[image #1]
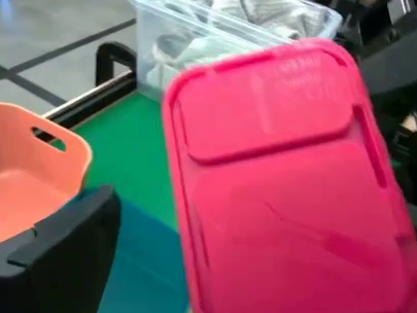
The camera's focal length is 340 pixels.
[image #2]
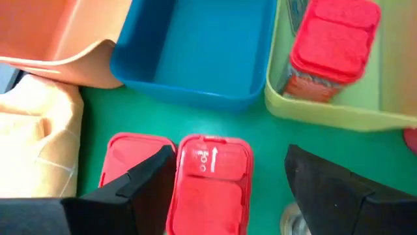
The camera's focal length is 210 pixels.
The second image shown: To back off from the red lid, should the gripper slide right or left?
Left

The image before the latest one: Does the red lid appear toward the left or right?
Right

